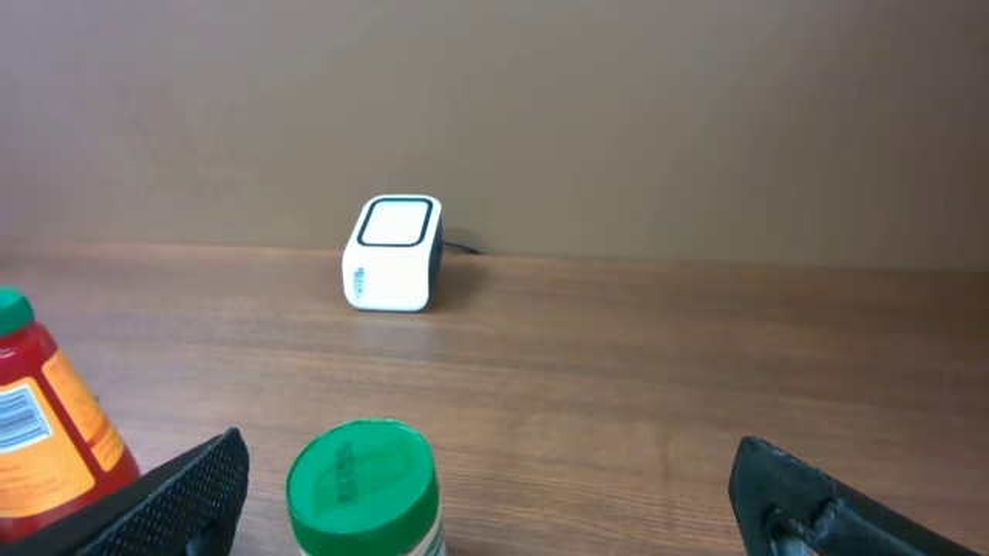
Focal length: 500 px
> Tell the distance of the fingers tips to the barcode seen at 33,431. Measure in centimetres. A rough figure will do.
26
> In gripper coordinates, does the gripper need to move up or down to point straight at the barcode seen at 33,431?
down
